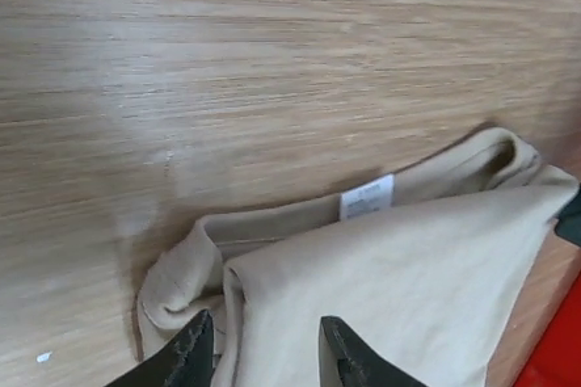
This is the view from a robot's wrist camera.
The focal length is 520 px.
Should the camera swing right or left to carry the tan cloth at (424, 274) away from the centre of the view?
Left.
I want a half-size crop that includes the part of the tan cloth at (424, 274). Which half do I discard, left or right?
Left.
